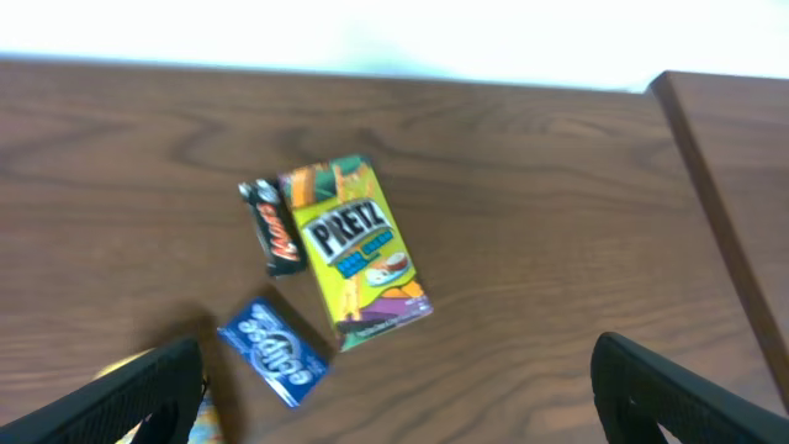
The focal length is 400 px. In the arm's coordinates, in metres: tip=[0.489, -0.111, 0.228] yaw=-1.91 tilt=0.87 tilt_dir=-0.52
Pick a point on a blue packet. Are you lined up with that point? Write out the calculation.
Blue packet: at (277, 353)
Going straight down, the gripper lands at: (328, 387)
Error right in the image ≈ -0.038 m
Error up in the image ≈ 0.021 m
Image right, in the arm's axes = (cos(yaw), sin(yaw)) = (cos(-1.91), sin(-1.91)) = (-0.333, -0.943)
Image up, in the arm's axes = (-sin(yaw), cos(yaw)) = (0.943, -0.333)
Move = error right × image right + error up × image up = -0.038 × (-0.333, -0.943) + 0.021 × (0.943, -0.333) = (0.032, 0.029) m
New position = tip + move = (0.489, -0.111) + (0.032, 0.029) = (0.521, -0.082) m
Distance to move = √(0.032² + 0.029²) = 0.043 m
Lined up (within 0.02 m)? 0.043 ≥ 0.02, so no
